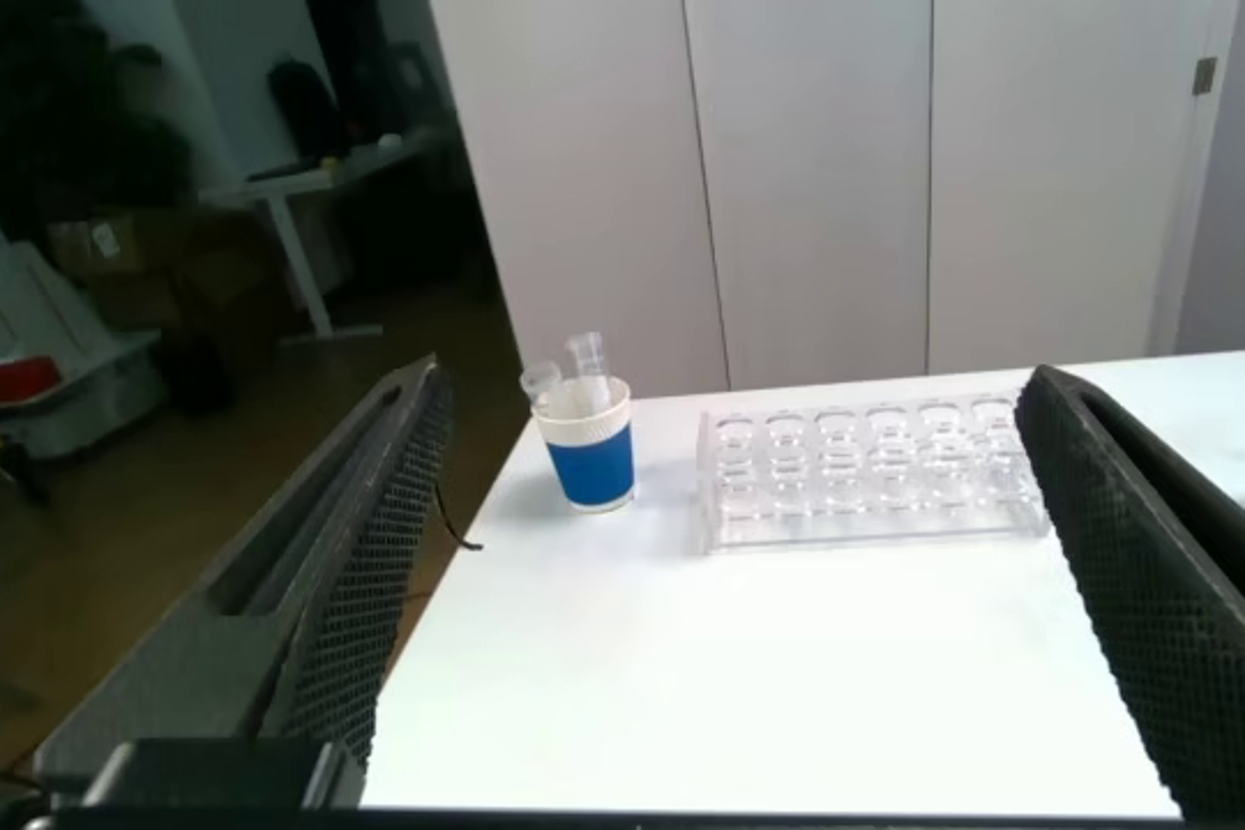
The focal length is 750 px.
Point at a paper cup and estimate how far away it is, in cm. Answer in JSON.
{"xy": [589, 441], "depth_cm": 56.5}
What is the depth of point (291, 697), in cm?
6.9
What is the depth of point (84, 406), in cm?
293.0
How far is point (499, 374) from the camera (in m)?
2.81
